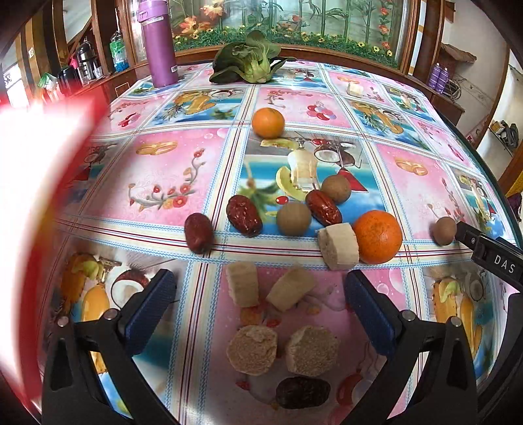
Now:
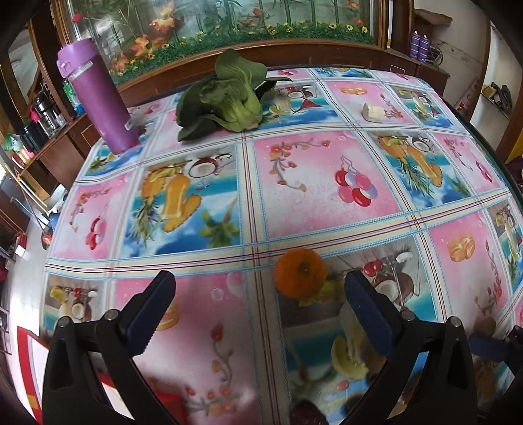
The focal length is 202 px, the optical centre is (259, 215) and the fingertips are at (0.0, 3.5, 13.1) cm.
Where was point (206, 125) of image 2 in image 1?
[231, 76]
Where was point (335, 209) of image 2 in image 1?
[301, 116]
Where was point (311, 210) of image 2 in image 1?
[284, 114]
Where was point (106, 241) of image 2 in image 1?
[137, 121]
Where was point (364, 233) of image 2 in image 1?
[318, 128]
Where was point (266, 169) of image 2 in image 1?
[262, 98]
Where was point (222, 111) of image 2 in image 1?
[244, 66]
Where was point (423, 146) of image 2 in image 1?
[392, 116]
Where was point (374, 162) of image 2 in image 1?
[341, 108]
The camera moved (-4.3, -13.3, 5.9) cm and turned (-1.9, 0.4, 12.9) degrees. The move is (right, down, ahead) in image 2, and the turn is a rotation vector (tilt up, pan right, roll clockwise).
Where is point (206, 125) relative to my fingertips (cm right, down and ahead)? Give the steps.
In image 1: (231, 76)
Lens distortion: too large to triangulate
Estimated depth ≈ 23.0 cm
Right of the camera ≈ -6.6 cm
Down from the camera ≈ -11.3 cm
Offset = (right, down, depth) - fingertips = (-6.6, -11.3, 23.0) - (0.0, 3.5, 13.1) = (-6.6, -14.8, 9.9) cm
Is that point where the fingertips would close? no
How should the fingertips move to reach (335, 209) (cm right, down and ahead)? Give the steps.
In image 1: (301, 116)
Lens distortion: too large to triangulate
Estimated depth ≈ 16.1 cm
Right of the camera ≈ 6.4 cm
Down from the camera ≈ -0.5 cm
Offset = (right, down, depth) - fingertips = (6.4, -0.5, 16.1) - (0.0, 3.5, 13.1) = (6.4, -4.0, 3.0) cm
Is that point where the fingertips would close? no
